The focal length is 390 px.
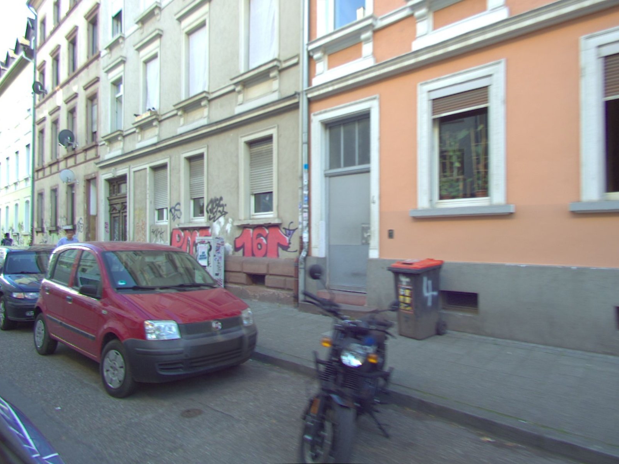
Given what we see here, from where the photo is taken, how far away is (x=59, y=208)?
62.4 feet

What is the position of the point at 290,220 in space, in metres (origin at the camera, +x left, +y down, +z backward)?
(0.39, -0.23, -8.11)

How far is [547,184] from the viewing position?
4.87 metres

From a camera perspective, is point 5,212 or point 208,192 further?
point 5,212

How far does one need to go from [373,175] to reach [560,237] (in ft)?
9.86

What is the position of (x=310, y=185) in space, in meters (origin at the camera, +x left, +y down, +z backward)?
(-0.02, -0.91, -7.69)

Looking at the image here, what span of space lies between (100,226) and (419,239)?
44.5 ft

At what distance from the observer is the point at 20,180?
24.6 metres

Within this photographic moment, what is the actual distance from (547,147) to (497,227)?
1171mm

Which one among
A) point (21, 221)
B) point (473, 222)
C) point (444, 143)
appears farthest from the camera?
point (21, 221)

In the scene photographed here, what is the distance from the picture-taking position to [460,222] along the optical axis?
18.5 ft

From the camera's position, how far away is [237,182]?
9.33 metres

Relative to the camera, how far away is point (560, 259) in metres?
4.78

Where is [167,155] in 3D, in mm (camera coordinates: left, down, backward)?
(4237, -2225, -11717)

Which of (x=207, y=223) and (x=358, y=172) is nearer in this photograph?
(x=358, y=172)

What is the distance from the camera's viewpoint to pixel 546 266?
4774mm

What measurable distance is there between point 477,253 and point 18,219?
91.7 feet

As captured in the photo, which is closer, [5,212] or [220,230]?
[220,230]

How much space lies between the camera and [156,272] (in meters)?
5.72

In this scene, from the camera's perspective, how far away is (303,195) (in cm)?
771

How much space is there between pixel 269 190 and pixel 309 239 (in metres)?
1.86

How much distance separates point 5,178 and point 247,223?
27153 mm

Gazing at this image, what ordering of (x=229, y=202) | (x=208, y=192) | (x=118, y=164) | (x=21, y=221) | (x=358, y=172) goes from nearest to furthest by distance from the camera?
(x=358, y=172)
(x=229, y=202)
(x=208, y=192)
(x=118, y=164)
(x=21, y=221)
